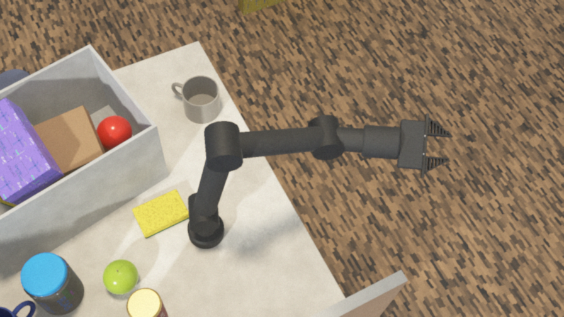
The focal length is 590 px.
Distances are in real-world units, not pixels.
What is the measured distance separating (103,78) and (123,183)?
0.818 feet

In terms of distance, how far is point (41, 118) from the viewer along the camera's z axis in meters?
1.34

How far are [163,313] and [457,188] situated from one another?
150.7 centimetres

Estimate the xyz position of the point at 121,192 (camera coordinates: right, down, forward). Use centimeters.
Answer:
(-35.0, 7.5, 128.9)

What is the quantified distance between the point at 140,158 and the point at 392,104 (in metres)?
1.50

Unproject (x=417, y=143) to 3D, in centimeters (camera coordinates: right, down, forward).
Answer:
(25.2, -2.8, 110.5)

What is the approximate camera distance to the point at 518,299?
2.12m

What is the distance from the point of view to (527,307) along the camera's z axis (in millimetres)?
2112

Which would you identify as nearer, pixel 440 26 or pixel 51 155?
pixel 51 155

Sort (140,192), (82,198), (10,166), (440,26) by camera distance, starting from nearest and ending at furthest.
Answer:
(10,166)
(82,198)
(140,192)
(440,26)

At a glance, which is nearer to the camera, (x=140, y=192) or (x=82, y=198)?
(x=82, y=198)

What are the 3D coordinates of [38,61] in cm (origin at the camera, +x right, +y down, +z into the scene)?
(-103.1, -41.1, 250.8)

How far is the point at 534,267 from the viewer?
7.173ft

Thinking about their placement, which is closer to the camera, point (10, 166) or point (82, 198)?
point (10, 166)

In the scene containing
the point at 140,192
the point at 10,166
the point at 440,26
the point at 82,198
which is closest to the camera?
the point at 10,166

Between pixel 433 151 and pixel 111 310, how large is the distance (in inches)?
61.60

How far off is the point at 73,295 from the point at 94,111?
1.560ft

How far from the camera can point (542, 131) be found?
2.48 m

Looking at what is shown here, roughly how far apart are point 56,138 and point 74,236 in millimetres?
229

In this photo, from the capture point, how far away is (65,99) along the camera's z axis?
1343 mm

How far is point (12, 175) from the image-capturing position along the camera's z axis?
112.4 centimetres

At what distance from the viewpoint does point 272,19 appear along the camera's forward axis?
8.852 ft

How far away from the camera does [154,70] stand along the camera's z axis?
1.53 m
